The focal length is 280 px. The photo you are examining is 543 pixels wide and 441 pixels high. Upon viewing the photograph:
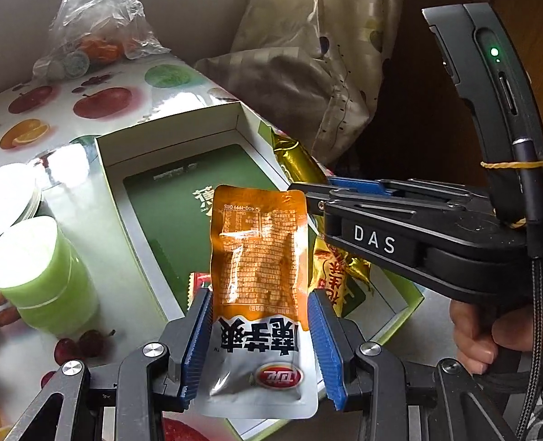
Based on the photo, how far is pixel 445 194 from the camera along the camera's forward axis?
130 millimetres

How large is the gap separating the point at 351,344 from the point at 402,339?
130 millimetres

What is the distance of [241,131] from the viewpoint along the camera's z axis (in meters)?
0.282

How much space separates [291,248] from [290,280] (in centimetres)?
1.8

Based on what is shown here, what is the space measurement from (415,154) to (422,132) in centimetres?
7.8

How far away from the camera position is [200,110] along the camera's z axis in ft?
0.801

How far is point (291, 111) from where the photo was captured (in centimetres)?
57.3

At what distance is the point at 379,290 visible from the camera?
20.1 centimetres

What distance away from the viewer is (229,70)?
0.560m

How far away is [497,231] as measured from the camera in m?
0.069

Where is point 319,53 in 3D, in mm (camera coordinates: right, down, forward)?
(112, -380, 549)

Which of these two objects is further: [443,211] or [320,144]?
[320,144]

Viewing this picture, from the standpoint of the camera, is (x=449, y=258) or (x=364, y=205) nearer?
(x=449, y=258)

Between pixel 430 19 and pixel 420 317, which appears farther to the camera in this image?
pixel 420 317

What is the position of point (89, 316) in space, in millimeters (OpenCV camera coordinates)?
(-112, 59, 139)

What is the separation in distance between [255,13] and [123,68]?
1.207 feet

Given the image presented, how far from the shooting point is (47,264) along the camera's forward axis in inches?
3.92

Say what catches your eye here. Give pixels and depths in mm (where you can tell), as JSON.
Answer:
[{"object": "green jar", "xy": [42, 275], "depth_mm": 96}, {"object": "clear plastic bag", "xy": [96, 25]}, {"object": "white-lidded jar", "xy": [2, 202]}, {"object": "curtain", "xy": [329, 34], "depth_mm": 471}, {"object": "open green-lined box", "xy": [169, 165], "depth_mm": 237}]
